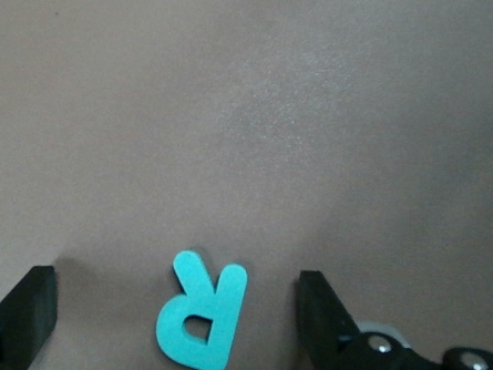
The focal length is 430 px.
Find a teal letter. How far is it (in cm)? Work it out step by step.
Pixel: (217, 306)
Edge pixels: (186, 364), (210, 277)
Span in the image = sqrt((210 - 186)**2 + (364 - 277)**2) = 90 px
Actual span ~ 2.8 cm
Distance = focal length * actual span / span in the image = 430 * 2.8 / 90 = 13.4 cm
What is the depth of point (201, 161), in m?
0.16
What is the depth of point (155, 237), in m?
0.15
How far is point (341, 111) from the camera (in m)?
0.16
